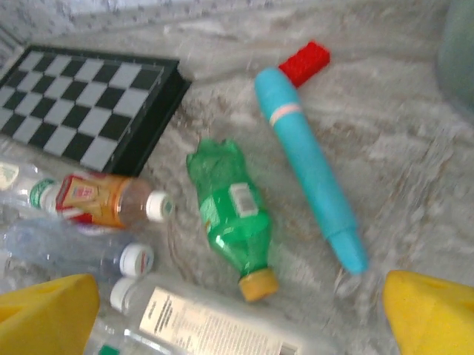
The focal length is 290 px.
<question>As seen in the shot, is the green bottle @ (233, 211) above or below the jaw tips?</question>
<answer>above</answer>
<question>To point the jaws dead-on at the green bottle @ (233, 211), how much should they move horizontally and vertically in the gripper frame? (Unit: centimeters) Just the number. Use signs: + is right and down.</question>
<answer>(-0.4, 5.9)</answer>
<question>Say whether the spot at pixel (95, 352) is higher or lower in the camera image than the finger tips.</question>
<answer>lower</answer>
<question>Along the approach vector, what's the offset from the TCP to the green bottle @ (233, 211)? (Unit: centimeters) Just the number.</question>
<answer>14.2</answer>
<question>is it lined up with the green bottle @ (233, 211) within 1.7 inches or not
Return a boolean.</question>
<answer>false</answer>
